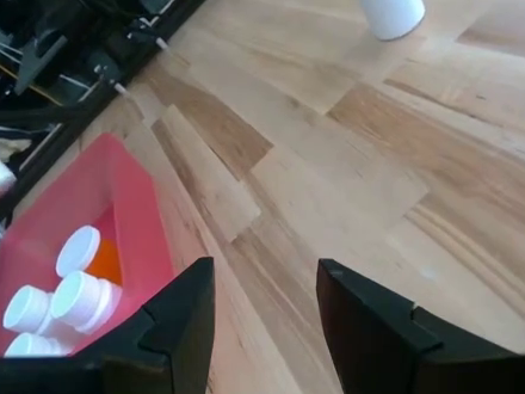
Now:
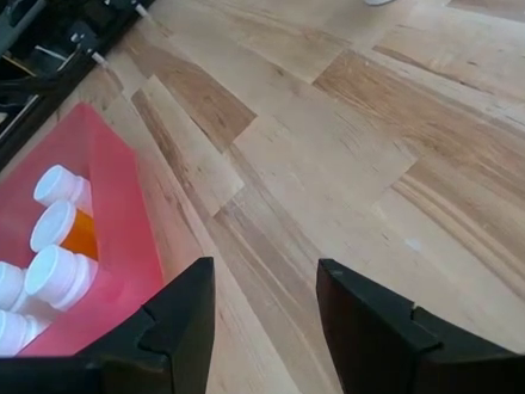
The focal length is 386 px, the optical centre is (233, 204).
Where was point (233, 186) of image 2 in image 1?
[250, 214]
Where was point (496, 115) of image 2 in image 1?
[506, 147]
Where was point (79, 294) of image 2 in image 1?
[103, 318]
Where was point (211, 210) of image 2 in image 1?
[229, 237]
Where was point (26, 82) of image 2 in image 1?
[52, 112]
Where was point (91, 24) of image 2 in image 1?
[112, 55]
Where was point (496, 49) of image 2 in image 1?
[504, 84]
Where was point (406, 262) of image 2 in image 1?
[420, 290]
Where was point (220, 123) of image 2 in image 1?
[237, 152]
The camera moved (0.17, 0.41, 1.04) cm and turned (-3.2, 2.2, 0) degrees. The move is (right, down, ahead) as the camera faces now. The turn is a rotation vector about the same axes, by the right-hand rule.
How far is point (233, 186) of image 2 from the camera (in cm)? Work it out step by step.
Same point in image 1: (250, 214)
Lens distortion: small
With the camera's turn undone = (250, 214) rotated by (3.2, -2.2, 0) degrees = (235, 192)
Disparity in y = 192 - 186 = 6 px, too small to triangulate
Depth ≈ 29.8 cm
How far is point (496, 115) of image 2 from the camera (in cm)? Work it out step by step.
Same point in image 1: (506, 147)
Lens distortion: small
With the camera's turn undone = (506, 147) rotated by (3.2, -2.2, 0) degrees = (487, 127)
Disparity in y = 127 - 115 = 12 px
Pixels from centre = 127 - 204 = -77 px
Depth = (focal length · move down - pixels from centre · move ahead) / disparity = (386 · 0.41 - (-77) · 1.04) / 12 = (158.26 - (-80.08)) / 12 = 238.34 / 12 = 19.9 cm
